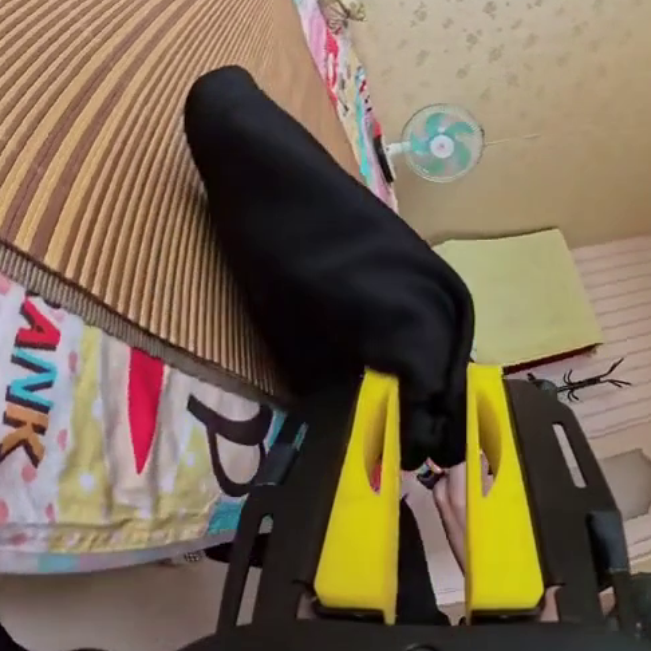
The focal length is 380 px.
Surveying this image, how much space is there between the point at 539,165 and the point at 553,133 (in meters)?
0.247

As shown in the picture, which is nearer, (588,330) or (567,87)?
(567,87)

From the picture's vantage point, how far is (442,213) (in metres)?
2.267

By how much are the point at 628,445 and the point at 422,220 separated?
1982 millimetres

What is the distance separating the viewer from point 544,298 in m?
2.193

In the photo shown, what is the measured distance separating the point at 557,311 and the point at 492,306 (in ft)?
1.505

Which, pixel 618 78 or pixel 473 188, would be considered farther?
pixel 473 188

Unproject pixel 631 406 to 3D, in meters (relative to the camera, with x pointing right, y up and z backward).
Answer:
(1.962, -0.501, -1.854)

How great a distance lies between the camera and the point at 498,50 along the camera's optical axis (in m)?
1.309

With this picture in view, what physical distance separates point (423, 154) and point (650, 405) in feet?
6.991

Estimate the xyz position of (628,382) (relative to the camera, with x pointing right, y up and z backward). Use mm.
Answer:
(1980, -343, -1917)

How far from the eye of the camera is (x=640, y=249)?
2231 millimetres

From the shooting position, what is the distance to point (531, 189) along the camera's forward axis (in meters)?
2.049

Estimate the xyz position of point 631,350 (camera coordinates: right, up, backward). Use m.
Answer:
(2.057, -0.123, -1.986)

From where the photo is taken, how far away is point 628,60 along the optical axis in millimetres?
1175

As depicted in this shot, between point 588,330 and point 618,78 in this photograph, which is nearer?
point 618,78

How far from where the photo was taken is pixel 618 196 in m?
1.987

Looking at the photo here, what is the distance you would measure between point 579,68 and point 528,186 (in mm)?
837

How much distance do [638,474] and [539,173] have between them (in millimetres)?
2014

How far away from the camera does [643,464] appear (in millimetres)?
1657

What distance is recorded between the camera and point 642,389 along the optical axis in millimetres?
1861
